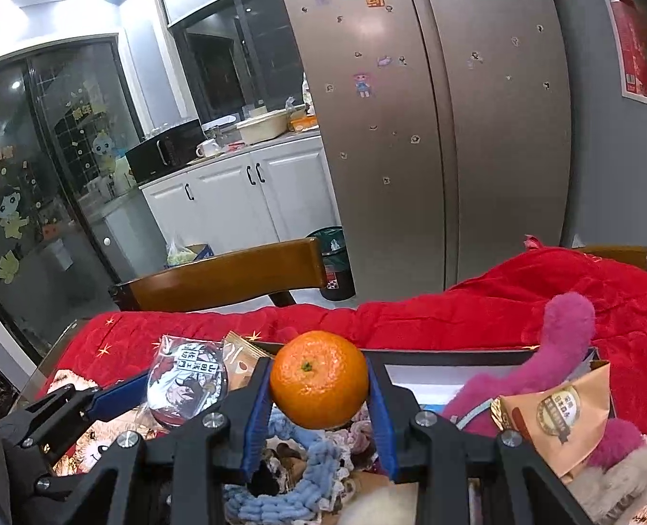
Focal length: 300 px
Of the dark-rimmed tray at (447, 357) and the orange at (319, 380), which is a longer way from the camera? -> The dark-rimmed tray.
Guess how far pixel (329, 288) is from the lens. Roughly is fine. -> Approximately 1431 mm.
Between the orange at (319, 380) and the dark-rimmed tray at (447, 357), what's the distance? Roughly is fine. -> Approximately 135 mm.
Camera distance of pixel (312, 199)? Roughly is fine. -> Approximately 1523 mm.
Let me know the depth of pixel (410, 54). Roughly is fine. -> Approximately 702 mm.
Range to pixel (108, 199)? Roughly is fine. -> Approximately 1599 mm.
